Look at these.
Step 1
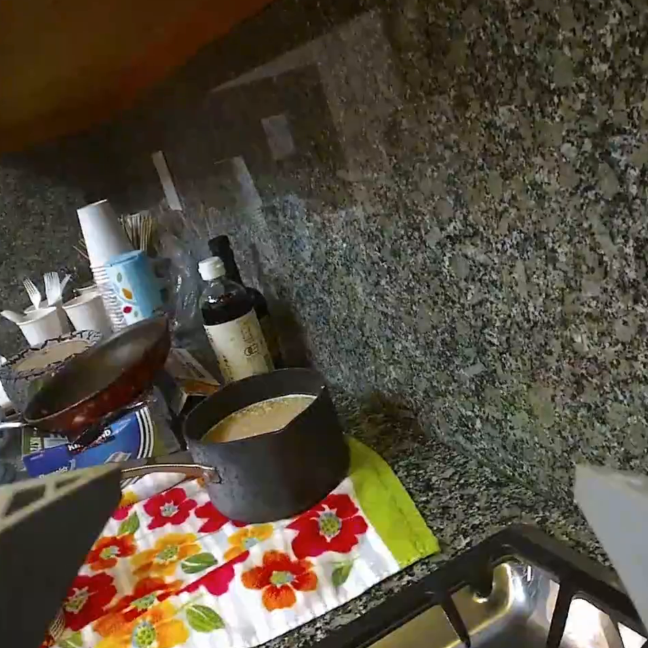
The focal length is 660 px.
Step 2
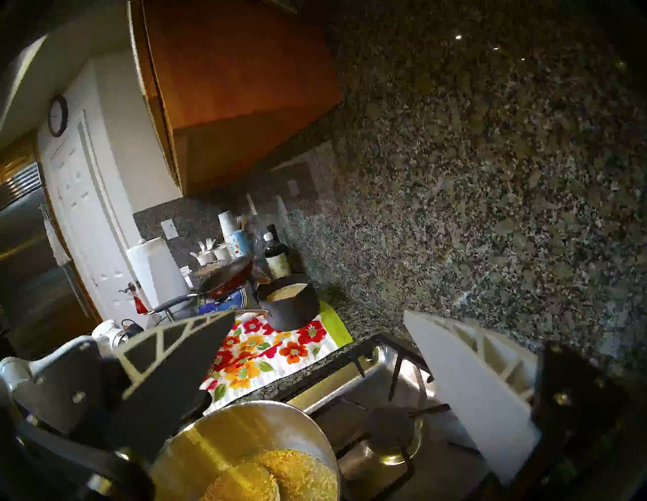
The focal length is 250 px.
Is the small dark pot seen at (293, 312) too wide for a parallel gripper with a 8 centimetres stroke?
Yes

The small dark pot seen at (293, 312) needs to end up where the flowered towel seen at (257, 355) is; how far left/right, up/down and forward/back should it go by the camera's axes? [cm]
Left 7.8 centimetres / down 8.9 centimetres / back 4.9 centimetres

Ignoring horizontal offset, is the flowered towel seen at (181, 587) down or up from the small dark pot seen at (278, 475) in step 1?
Down

